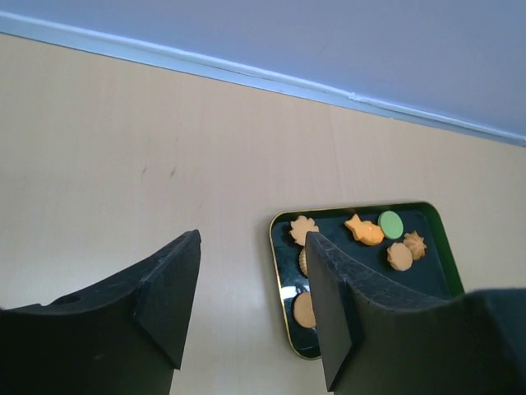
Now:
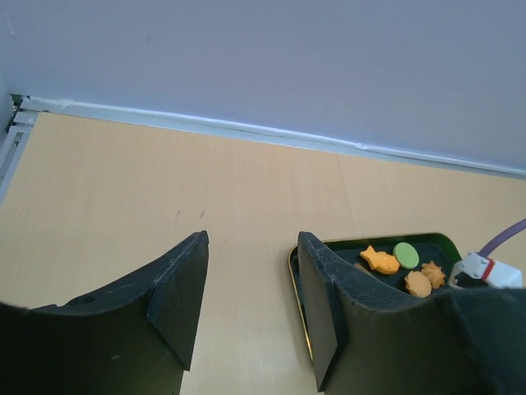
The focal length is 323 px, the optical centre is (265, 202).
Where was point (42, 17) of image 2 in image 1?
out of view
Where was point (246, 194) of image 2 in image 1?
[224, 150]
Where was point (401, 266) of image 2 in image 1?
[385, 237]
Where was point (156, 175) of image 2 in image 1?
[115, 122]
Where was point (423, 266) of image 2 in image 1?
[406, 236]
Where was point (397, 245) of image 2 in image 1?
[383, 214]
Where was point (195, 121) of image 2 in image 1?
[163, 52]
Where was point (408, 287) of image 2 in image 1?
[389, 259]
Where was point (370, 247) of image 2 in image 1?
[355, 216]
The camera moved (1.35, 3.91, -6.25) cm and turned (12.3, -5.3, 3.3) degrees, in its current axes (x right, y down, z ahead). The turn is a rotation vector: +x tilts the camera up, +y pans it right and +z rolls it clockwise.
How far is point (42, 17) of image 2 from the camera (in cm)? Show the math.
In image 1: out of view, so can't triangulate
Depth ≈ 40.8 cm
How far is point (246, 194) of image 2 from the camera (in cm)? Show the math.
In image 1: (224, 150)
Lens distortion: small
Corrected for the turn = (224, 150) rotated by (-12.3, 5.3, -3.3) degrees = (254, 221)
Shift in y = 221 - 194 = 27 px
Pixels from centre = 221 - 202 = 19 px
Depth = (focal length × move down - pixels from centre × move ahead) / shift = (323 × 3.91 - 19 × (-6.25)) / 27 = (1262.93 - (-118.75)) / 27 = 1381.68 / 27 = 51.2 cm
